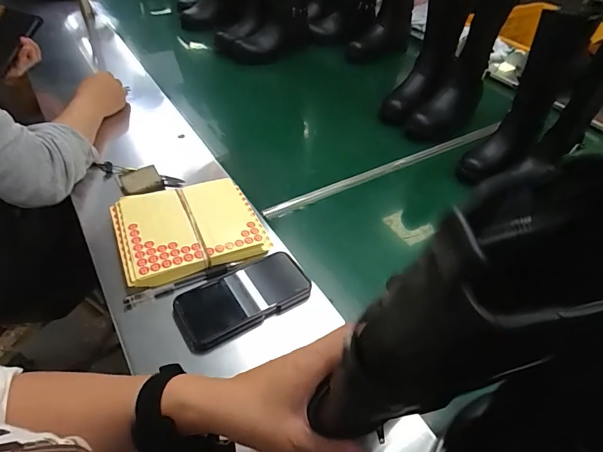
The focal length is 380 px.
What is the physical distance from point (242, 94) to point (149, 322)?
1078 millimetres

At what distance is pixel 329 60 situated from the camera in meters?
1.178

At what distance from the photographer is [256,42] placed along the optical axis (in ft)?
3.640

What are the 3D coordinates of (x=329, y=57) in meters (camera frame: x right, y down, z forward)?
(0.087, -0.519, 1.177)

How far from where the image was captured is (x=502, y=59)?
1215mm

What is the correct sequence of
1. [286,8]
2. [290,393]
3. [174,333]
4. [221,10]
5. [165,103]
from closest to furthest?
[290,393] → [174,333] → [286,8] → [221,10] → [165,103]

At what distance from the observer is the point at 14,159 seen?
517 millimetres

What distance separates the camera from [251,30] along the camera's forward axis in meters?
1.098

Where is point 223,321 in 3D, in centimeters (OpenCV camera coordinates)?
(-9.3, 11.4, 45.5)

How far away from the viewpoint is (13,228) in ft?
2.004

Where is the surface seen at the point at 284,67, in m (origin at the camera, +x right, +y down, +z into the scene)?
(-0.054, -0.487, 1.173)

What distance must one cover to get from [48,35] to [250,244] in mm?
1217

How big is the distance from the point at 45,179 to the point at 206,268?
0.276m

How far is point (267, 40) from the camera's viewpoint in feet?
3.641

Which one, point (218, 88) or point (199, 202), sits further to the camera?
point (218, 88)

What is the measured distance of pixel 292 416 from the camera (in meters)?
0.267

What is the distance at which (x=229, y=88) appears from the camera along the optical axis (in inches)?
55.32

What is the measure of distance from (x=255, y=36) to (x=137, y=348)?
0.937m

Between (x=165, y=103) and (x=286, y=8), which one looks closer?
(x=286, y=8)

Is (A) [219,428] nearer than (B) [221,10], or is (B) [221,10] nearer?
(A) [219,428]

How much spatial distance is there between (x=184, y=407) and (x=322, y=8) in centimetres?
137.3

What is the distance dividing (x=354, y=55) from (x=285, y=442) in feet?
3.589

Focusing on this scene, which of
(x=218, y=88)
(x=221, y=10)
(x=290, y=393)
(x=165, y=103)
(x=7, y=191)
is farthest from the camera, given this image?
(x=165, y=103)
